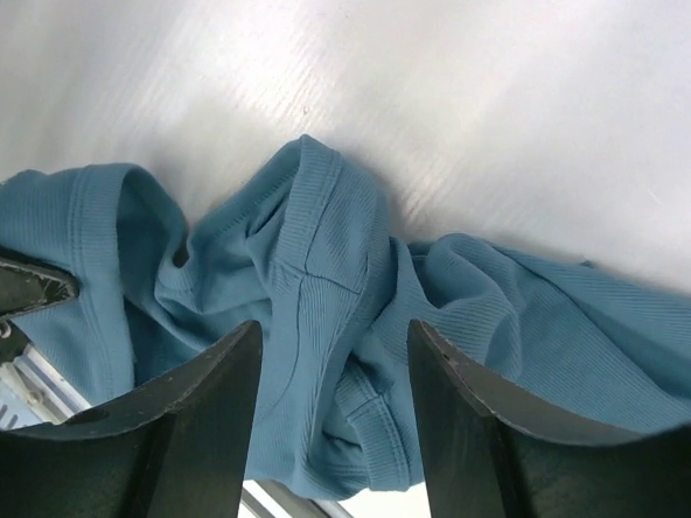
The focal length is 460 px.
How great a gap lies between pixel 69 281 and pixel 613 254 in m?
0.249

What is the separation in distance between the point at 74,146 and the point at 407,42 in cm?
21.5

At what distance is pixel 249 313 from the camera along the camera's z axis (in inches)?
9.99

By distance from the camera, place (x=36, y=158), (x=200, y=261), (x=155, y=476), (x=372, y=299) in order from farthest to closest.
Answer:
(x=36, y=158), (x=200, y=261), (x=372, y=299), (x=155, y=476)

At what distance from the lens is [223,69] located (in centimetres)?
25.5

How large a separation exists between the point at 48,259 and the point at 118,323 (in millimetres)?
48

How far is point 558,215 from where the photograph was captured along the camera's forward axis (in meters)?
0.218

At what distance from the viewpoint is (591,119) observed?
0.688 feet

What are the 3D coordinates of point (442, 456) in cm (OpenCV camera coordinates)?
(2.1, 4.3, 9.9)

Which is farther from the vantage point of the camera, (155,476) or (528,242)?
(528,242)

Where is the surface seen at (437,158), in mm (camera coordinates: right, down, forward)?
(46, -50, 230)

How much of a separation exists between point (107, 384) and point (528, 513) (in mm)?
245

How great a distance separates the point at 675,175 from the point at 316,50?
18.1cm

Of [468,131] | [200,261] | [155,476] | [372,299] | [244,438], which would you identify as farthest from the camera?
[200,261]

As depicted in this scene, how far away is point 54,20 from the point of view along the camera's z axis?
0.921ft

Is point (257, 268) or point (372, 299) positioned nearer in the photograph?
point (372, 299)

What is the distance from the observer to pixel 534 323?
0.201 metres

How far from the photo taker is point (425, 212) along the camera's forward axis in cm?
23.5

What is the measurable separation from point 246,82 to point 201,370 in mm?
197

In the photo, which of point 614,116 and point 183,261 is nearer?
point 614,116

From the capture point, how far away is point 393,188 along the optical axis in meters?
0.238

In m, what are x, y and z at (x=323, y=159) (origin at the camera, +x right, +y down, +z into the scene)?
(-0.010, -0.045, 0.208)

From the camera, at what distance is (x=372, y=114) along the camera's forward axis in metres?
0.236
